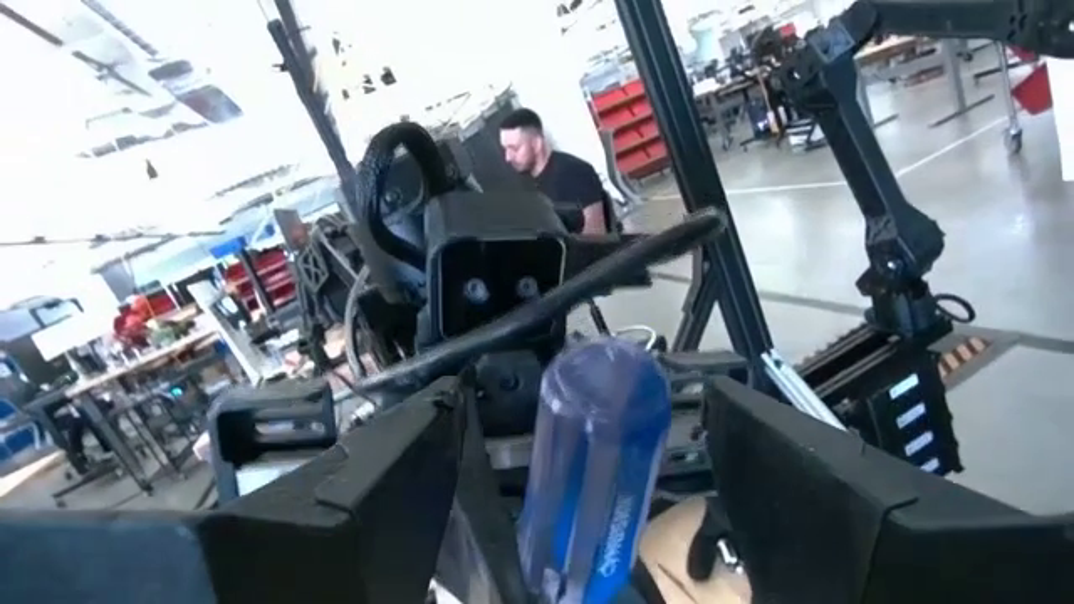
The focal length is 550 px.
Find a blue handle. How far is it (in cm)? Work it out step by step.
Location: (586, 453)
Edges: (531, 461), (655, 482)
Span in the image = sqrt((655 - 531)^2 + (482 - 461)^2) = 126 px
Actual span ≈ 2.4 cm
Distance = focal length * actual span / span in the image = 550 * 2.4 / 126 = 10.5 cm
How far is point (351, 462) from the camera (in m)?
0.07
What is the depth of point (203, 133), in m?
4.45
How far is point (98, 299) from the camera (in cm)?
439.0
